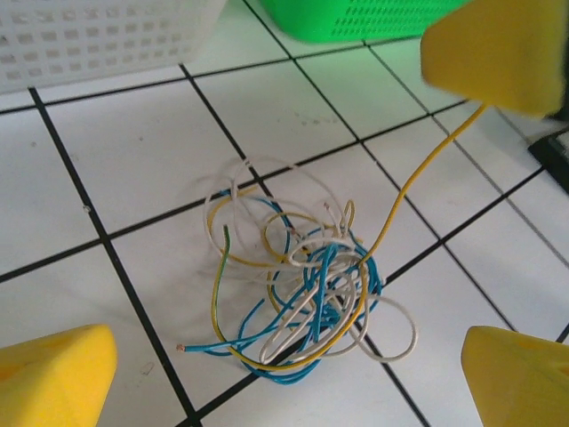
In terms of the image's left and right, which way does the white basket @ 56,42 go to reach the green basket @ 318,21? Return JSON. Answer: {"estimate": "right"}
So the gripper's too far from the green basket @ 318,21 — which way should it move in the image, up or down? Return JSON. Answer: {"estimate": "up"}
Is 140 millimeters of forward travel enough to carry the fingertips beyond the point where they line up with the green basket @ 318,21? Return JSON. Answer: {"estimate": false}
Which way in the image should the gripper move, vertically, to close in on the white basket @ 56,42? Reply with up or down. Return JSON. Answer: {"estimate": "up"}
